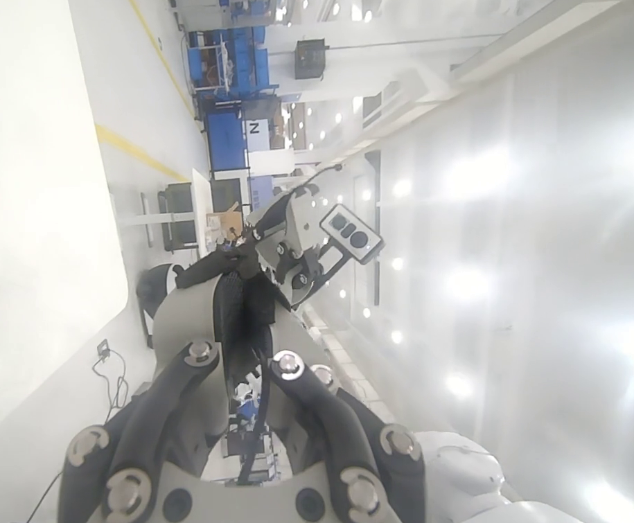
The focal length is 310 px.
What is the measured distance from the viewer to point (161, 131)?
3.062m

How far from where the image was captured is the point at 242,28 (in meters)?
4.855

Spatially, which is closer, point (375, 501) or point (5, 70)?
point (375, 501)

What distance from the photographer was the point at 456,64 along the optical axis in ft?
17.464

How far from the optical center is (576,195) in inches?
162.32

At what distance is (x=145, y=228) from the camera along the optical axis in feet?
7.762

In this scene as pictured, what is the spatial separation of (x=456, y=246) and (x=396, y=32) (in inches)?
136.57

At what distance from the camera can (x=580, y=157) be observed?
4.097 metres

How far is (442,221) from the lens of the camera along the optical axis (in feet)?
18.132

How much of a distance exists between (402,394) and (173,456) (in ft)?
21.766

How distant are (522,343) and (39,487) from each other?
514.2cm

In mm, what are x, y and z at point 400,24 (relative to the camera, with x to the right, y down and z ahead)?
(1161, -3616, 5470)

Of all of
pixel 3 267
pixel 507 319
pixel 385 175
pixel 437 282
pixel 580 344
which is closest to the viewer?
pixel 3 267

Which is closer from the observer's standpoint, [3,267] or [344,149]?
[3,267]

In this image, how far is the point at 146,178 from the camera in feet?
8.155

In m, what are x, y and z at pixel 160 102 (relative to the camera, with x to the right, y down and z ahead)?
(-1.704, -1.702, 3.162)

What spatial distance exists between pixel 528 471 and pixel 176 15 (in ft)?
25.709

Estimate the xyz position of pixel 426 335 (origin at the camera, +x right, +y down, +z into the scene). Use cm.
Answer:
(177.2, 131.6, 576.4)

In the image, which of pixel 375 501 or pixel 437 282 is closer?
pixel 375 501

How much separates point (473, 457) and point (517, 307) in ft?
15.318

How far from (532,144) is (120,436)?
5.286 metres

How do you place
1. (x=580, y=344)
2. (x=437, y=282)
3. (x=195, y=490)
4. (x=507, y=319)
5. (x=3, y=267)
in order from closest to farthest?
(x=195, y=490) < (x=3, y=267) < (x=580, y=344) < (x=507, y=319) < (x=437, y=282)

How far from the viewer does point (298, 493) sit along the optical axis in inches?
2.41
